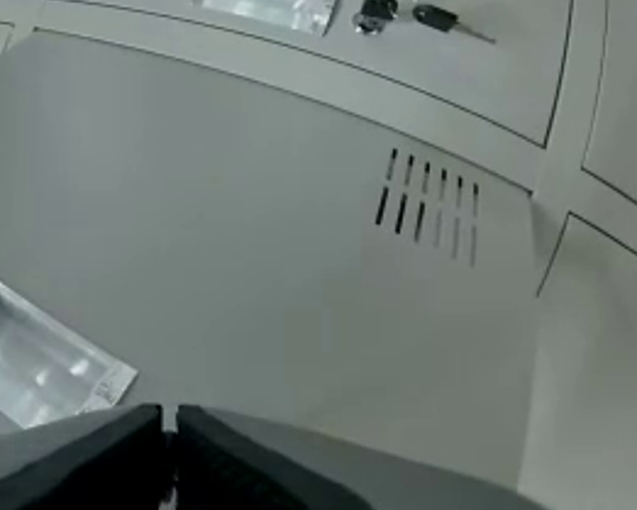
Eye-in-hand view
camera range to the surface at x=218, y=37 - 9.2in
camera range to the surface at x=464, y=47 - 9.4in
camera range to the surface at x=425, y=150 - 9.7in
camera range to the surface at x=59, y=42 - 8.7in
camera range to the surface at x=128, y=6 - 8.9in
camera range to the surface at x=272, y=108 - 9.2in
